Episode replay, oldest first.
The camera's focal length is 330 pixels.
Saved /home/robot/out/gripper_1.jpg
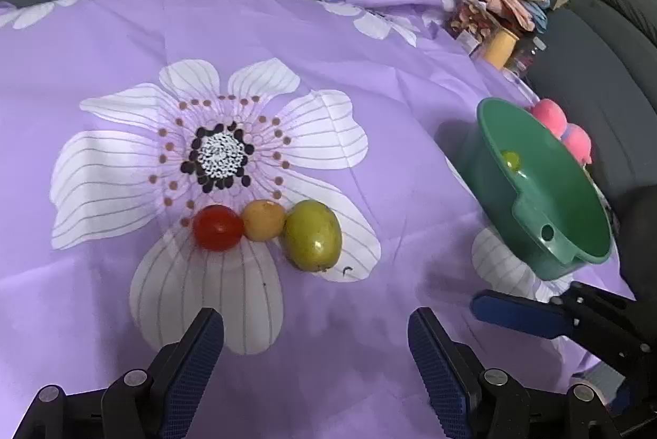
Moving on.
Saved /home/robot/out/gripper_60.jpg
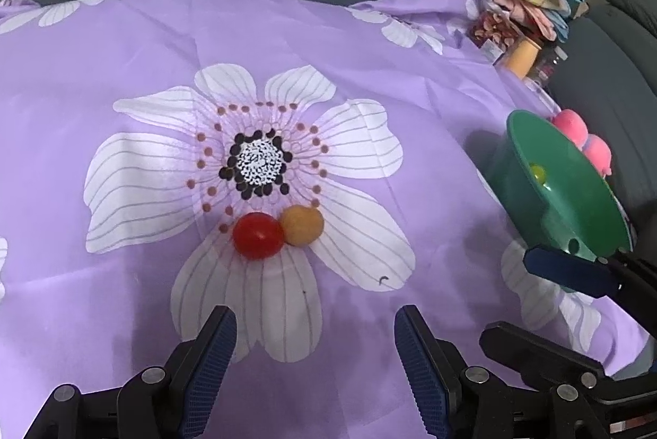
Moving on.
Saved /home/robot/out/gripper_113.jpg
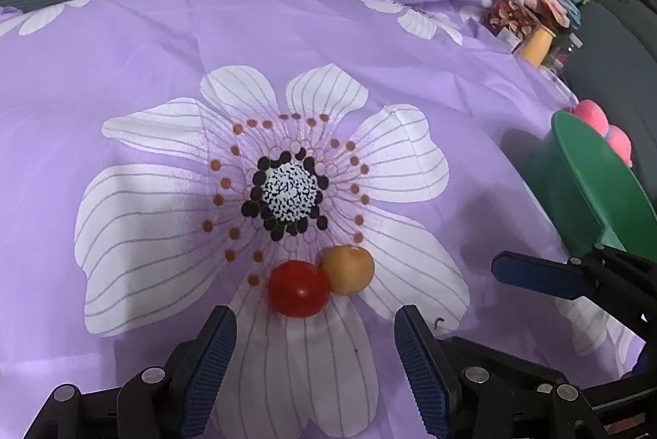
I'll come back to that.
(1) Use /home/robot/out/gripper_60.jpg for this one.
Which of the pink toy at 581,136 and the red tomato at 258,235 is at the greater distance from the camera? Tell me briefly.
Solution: The pink toy, by depth.
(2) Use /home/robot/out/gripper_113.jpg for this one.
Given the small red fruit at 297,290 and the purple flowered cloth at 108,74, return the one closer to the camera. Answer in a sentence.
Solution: That's the small red fruit.
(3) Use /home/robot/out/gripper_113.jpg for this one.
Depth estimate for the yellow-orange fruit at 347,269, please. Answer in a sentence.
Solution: I'd say 0.155 m.
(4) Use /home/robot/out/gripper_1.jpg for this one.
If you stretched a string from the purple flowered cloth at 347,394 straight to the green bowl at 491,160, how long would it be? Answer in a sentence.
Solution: I'd say 0.202 m.
